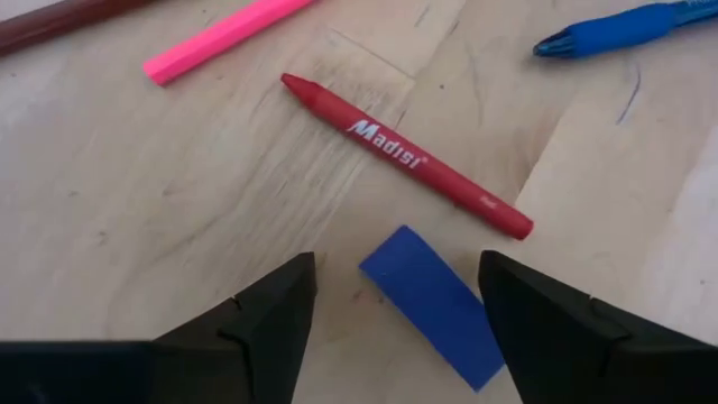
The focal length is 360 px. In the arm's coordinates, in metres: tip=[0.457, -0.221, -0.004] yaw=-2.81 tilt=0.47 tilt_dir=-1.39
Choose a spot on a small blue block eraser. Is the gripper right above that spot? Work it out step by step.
Small blue block eraser: pixel (432, 305)
Where the gripper would land: (396, 266)
Offset right in the picture ≈ 0.010 m
Offset up in the picture ≈ -0.011 m
Picture right, in the arm's axes = (cos(yaw), sin(yaw)) = (cos(-2.81), sin(-2.81)) = (-0.946, -0.326)
Picture up, in the arm's axes = (-sin(yaw), cos(yaw)) = (0.326, -0.946)
Move = offset right × picture right + offset up × picture up = 0.010 × (-0.946, -0.326) + (-0.011) × (0.326, -0.946) = (-0.013, 0.007) m
Target = tip + move = (0.457, -0.221) + (-0.013, 0.007) = (0.444, -0.214) m
Length of the move = √((-0.013)² + 0.007²) = 0.015 m
Lined up (within 0.02 m)? 0.015 < 0.02, so yes
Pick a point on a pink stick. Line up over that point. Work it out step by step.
Pink stick: pixel (224, 36)
Where the gripper would land: (396, 266)
Offset right in the picture ≈ -0.051 m
Offset up in the picture ≈ 0.067 m
Picture right, in the arm's axes = (cos(yaw), sin(yaw)) = (cos(-2.81), sin(-2.81)) = (-0.946, -0.326)
Picture up, in the arm's axes = (-sin(yaw), cos(yaw)) = (0.326, -0.946)
Move = offset right × picture right + offset up × picture up = -0.051 × (-0.946, -0.326) + 0.067 × (0.326, -0.946) = (0.070, -0.047) m
Target = tip + move = (0.457, -0.221) + (0.070, -0.047) = (0.527, -0.268) m
Length of the move = √(0.070² + (-0.047)²) = 0.084 m
Lined up before moving (within 0.02 m)? 0.084 ≥ 0.02, so no
